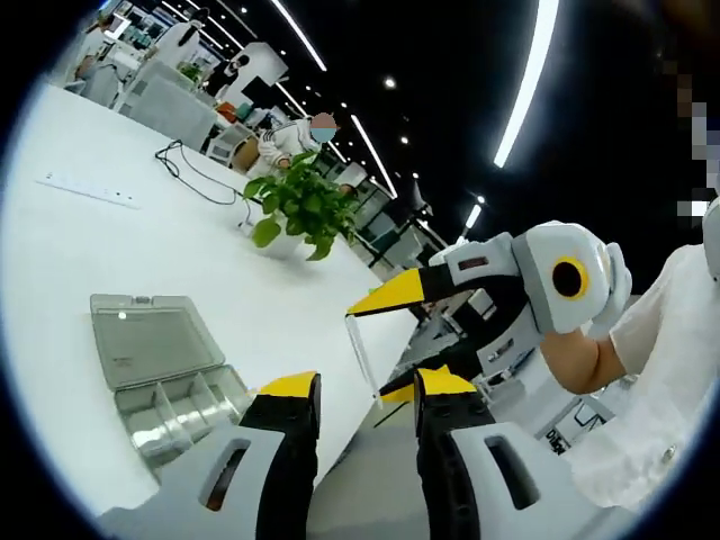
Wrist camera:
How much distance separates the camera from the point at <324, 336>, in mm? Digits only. 552
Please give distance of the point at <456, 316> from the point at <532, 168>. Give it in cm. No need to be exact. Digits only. 232
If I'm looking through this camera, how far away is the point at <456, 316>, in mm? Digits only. 3201
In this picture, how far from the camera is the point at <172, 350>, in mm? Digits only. 193
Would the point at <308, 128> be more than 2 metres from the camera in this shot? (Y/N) N
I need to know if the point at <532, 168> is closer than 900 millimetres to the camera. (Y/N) N
